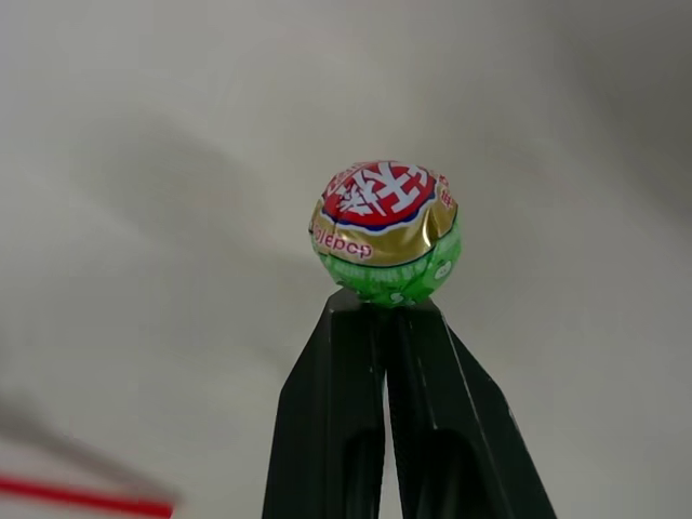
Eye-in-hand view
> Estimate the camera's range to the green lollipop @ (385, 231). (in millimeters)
71 millimeters
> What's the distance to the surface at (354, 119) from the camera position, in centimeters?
12.6 centimeters
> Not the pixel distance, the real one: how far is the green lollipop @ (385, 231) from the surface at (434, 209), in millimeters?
9 millimeters
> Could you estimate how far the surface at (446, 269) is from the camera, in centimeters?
7.5 centimeters
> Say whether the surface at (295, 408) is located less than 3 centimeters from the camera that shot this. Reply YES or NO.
NO
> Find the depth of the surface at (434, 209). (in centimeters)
7.2 centimeters
